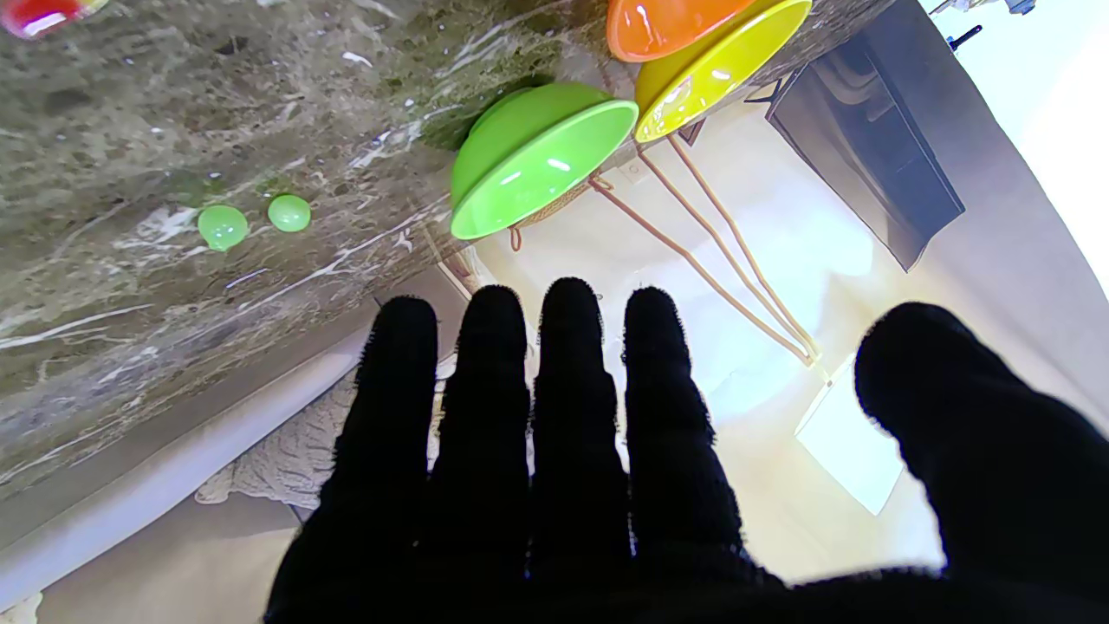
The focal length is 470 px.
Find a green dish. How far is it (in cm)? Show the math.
Pixel: (548, 133)
Edge pixels: (452, 200), (608, 94)
Apparent span = sqrt((608 - 452)**2 + (200 - 94)**2) = 189 px
Real span ~ 11.1 cm
Distance = focal length * real span / apparent span = 470 * 11.1 / 189 = 27.6 cm
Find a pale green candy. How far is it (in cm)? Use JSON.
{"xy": [221, 224], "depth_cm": 22.0}
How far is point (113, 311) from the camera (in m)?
0.257
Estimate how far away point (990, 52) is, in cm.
104.1
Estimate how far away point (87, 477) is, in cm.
44.2
